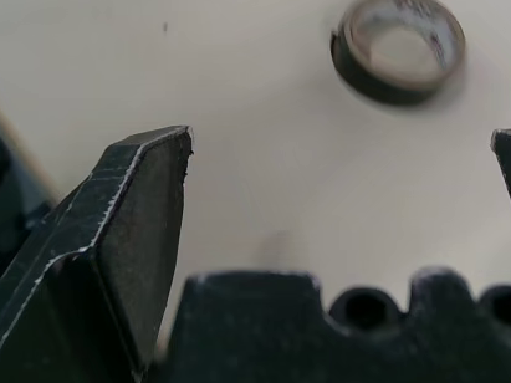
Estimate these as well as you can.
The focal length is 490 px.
Determine the physical width of the tape roll. Measure in centimeters. Roughly is fine.
~5 cm
Work out how far the tape roll is from the camera's viewpoint. Measure in centimeters. Roughly is fine.
~21 cm
